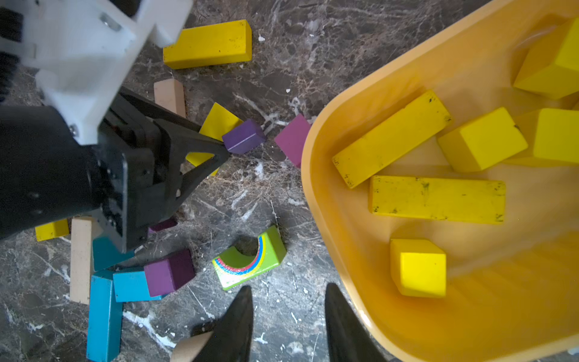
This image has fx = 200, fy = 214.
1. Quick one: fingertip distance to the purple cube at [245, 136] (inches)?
About 4.8 in from the purple cube at [245, 136].
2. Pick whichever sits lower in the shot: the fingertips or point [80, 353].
Point [80, 353] is lower in the shot.
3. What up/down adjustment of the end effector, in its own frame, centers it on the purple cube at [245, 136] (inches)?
The gripper should go 1.6 in up.
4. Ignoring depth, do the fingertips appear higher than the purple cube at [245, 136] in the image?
Nope.
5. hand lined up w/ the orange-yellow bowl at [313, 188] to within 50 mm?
yep
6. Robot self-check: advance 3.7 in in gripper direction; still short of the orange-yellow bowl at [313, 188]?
nope
